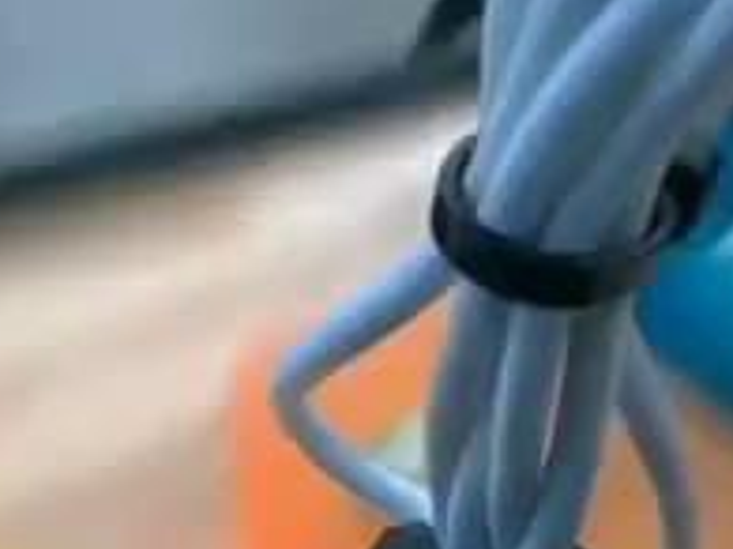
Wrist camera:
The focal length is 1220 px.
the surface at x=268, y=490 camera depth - 41.1 cm
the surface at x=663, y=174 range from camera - 8.2 cm
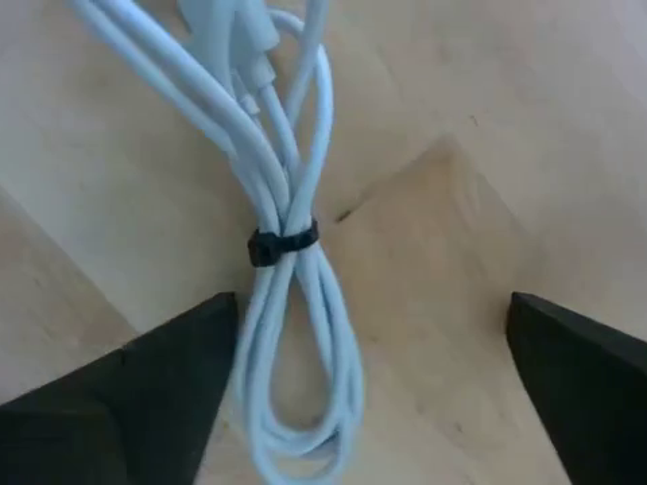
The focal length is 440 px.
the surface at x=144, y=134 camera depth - 9.8 cm
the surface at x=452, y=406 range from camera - 10.4 cm
